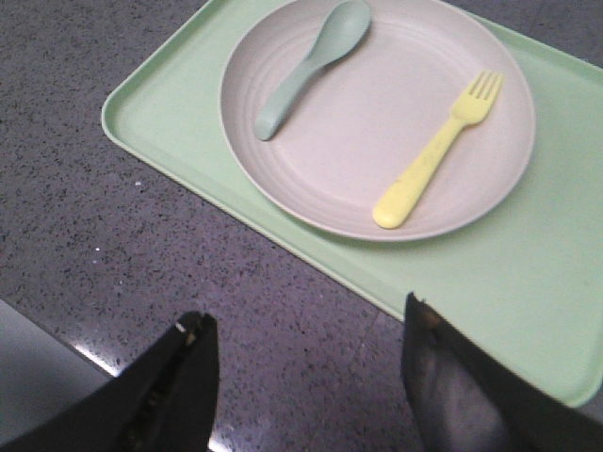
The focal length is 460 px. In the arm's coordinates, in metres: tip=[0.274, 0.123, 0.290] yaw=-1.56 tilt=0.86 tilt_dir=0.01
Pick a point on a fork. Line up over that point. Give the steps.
Fork: pixel (469, 110)
Going straight down, the gripper lands at: (309, 414)
Offset right in the picture ≈ 0.126 m
Offset up in the picture ≈ 0.210 m
Picture right, in the arm's axes = (cos(yaw), sin(yaw)) = (cos(-1.56), sin(-1.56)) = (0.011, -1.000)
Picture up, in the arm's axes = (-sin(yaw), cos(yaw)) = (1.000, 0.011)
Move = offset right · picture right + offset up · picture up = 0.126 · (0.011, -1.000) + 0.210 · (1.000, 0.011) = (0.211, -0.124) m
New position = tip + move = (0.274, 0.123) + (0.211, -0.124) = (0.485, -0.001) m
Distance to move = √(0.211² + (-0.124)²) = 0.245 m
Lined up to begin with (within 0.02 m)? 0.245 ≥ 0.02, so no
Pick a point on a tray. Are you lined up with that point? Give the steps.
Tray: pixel (513, 278)
Going straight down, the gripper lands at: (309, 414)
Offset right in the picture ≈ 0.135 m
Offset up in the picture ≈ 0.081 m
Picture right, in the arm's axes = (cos(yaw), sin(yaw)) = (cos(-1.56), sin(-1.56)) = (0.011, -1.000)
Picture up, in the arm's axes = (-sin(yaw), cos(yaw)) = (1.000, 0.011)
Move = offset right · picture right + offset up · picture up = 0.135 · (0.011, -1.000) + 0.081 · (1.000, 0.011) = (0.082, -0.134) m
New position = tip + move = (0.274, 0.123) + (0.082, -0.134) = (0.356, -0.011) m
Distance to move = √(0.082² + (-0.134)²) = 0.157 m
Lined up (within 0.02 m)? 0.157 ≥ 0.02, so no
